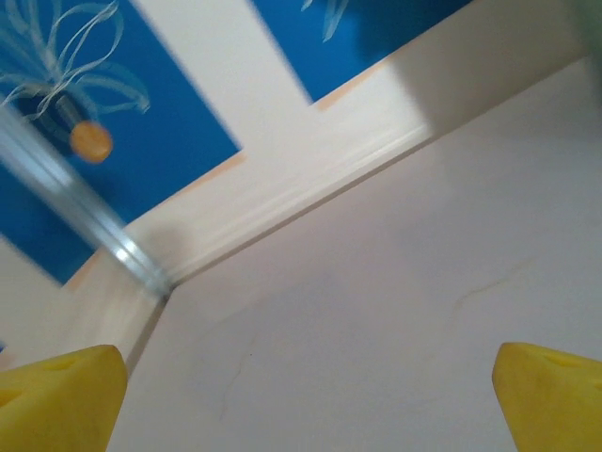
Is point (537, 60) further back in the scene than point (95, 256)? No.
Estimate depth: point (104, 33). Answer in inches. 19.2 in.
What's the length of the vector from point (95, 256) to point (266, 230)? Answer in inches. It comes to 10.9 in.
